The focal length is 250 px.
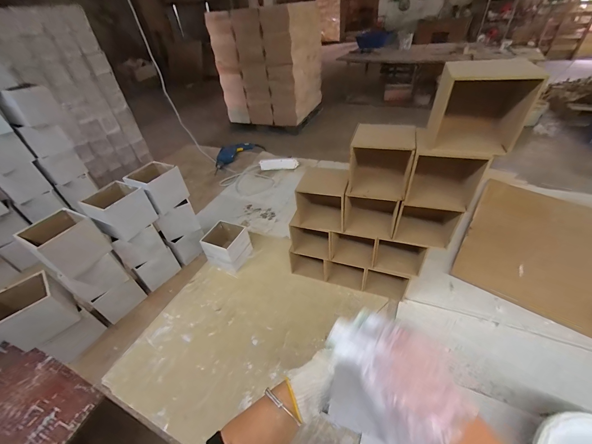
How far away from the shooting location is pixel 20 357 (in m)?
0.89

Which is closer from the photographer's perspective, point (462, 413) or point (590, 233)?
point (462, 413)

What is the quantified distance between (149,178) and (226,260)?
0.34 metres

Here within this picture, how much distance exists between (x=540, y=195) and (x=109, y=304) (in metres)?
1.58

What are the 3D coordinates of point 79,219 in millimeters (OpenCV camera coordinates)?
(-506, -7, 590)

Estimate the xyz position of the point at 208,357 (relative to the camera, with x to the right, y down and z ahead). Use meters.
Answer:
(-0.220, 0.343, 0.637)

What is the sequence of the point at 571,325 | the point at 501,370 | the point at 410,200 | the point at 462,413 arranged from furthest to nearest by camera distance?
the point at 571,325, the point at 501,370, the point at 410,200, the point at 462,413

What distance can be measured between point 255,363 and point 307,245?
1.056 ft

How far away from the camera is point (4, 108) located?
0.74m

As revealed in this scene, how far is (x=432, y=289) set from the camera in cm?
71.9

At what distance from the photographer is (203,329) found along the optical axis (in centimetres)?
68.7

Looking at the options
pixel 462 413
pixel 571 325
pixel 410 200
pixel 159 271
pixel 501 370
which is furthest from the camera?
pixel 159 271

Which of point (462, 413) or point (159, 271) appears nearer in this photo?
point (462, 413)

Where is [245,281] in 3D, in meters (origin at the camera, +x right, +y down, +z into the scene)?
(-0.160, 0.190, 0.798)

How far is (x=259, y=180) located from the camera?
4.446 feet

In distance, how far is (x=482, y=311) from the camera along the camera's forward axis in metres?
0.66

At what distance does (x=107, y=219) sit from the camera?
64.6 centimetres

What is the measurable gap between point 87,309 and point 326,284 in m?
0.67

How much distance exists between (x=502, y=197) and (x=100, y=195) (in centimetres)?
141.8

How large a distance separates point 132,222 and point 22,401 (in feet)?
2.24

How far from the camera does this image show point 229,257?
0.77 meters

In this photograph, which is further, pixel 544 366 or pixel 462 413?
pixel 544 366

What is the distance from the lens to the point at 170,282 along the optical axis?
0.83m
